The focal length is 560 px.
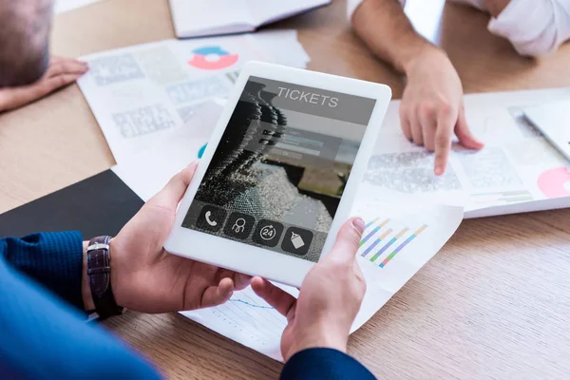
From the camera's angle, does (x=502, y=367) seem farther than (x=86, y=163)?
No

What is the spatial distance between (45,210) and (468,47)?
68 centimetres

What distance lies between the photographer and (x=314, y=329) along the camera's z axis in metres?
0.47

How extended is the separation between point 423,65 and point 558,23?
252 millimetres

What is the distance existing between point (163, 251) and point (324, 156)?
19cm

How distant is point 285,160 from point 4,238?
11.3 inches

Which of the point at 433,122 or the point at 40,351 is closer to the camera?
the point at 40,351

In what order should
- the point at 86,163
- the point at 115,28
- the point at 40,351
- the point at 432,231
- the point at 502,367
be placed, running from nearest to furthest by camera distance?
the point at 40,351
the point at 502,367
the point at 432,231
the point at 86,163
the point at 115,28

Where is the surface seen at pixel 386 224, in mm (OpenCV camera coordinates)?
(111, 38, 613)

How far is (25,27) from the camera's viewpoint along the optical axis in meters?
0.38

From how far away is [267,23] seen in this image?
95 cm

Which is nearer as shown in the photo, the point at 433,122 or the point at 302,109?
the point at 302,109

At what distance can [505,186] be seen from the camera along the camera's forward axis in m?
0.66

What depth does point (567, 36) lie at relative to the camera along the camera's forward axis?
35.0 inches

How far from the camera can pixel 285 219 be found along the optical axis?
0.53 m

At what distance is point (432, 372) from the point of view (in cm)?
50

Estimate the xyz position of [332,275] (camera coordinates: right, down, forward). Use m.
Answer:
(0.04, 0.07, 0.48)

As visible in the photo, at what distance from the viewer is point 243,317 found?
0.55 meters

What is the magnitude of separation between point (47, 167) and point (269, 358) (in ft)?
1.29

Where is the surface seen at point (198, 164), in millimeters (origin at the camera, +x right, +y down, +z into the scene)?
(-90, -26, 579)

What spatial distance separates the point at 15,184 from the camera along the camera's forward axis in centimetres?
68

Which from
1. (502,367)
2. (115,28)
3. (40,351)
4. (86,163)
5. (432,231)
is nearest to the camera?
(40,351)

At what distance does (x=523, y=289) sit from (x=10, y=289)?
1.54 feet
